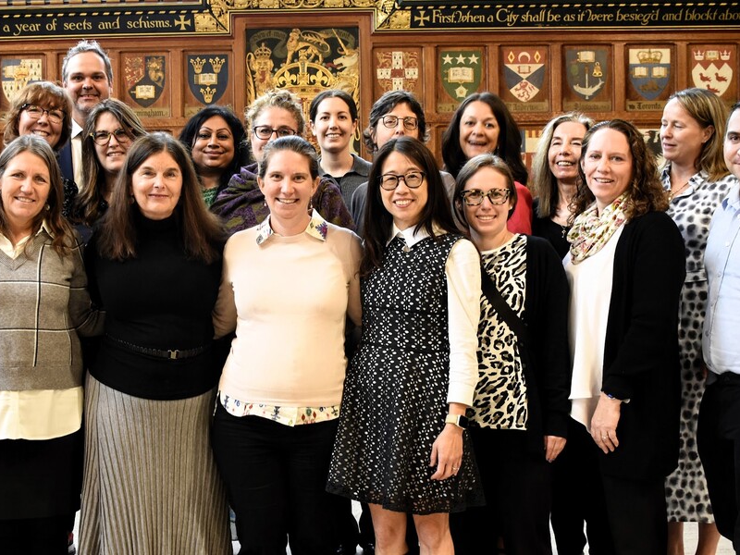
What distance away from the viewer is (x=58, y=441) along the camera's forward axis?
106 inches

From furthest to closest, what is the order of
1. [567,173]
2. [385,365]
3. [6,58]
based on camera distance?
[6,58] > [567,173] > [385,365]

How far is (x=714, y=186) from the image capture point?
306 centimetres

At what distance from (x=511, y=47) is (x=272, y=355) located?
16.6 feet

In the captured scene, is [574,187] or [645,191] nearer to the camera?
[645,191]

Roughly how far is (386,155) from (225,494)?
1339mm

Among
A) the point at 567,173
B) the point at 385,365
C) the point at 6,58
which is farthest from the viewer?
the point at 6,58

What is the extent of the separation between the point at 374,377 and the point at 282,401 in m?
0.31

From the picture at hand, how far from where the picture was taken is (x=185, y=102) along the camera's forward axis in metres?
6.72

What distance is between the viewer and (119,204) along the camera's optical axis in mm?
2687

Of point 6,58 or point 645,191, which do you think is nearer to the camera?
point 645,191

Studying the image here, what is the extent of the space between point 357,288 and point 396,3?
181 inches

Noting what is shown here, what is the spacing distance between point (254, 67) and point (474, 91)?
1.89m

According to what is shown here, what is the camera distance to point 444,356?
102 inches

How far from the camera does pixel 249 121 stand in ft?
11.8

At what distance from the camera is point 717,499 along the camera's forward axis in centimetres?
284

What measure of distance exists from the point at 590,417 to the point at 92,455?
68.5 inches

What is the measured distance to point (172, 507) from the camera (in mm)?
2721

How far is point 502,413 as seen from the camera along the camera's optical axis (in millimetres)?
2629

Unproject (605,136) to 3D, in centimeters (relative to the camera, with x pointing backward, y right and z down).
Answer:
(-275, 80, -48)

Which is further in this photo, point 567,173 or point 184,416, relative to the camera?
point 567,173

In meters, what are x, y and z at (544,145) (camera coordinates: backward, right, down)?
(-3.60, 0.78, -0.59)

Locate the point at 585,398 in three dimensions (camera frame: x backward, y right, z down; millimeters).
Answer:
(-2725, 727, 410)
